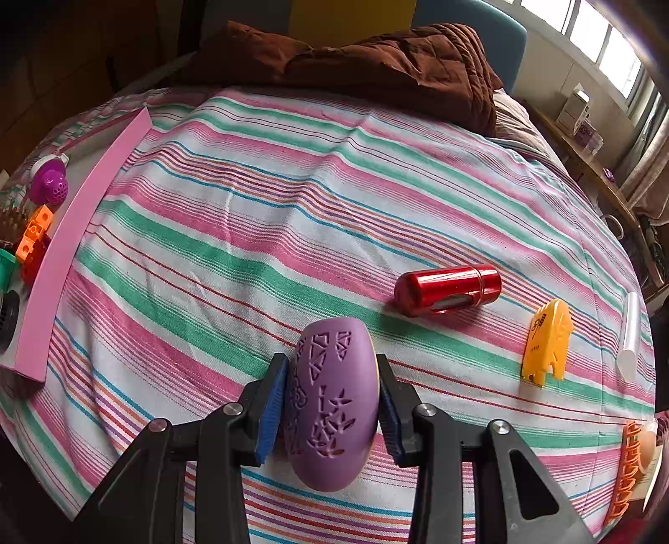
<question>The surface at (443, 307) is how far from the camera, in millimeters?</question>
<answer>129</answer>
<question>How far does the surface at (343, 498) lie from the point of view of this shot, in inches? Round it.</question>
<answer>4</answer>
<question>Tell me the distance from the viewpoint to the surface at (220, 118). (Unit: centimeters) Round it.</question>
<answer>21</answer>
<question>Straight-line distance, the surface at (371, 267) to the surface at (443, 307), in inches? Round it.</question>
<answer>2</answer>
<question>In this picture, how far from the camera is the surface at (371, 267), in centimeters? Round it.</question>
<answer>15</answer>
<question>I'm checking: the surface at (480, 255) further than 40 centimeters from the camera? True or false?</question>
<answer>False.</answer>
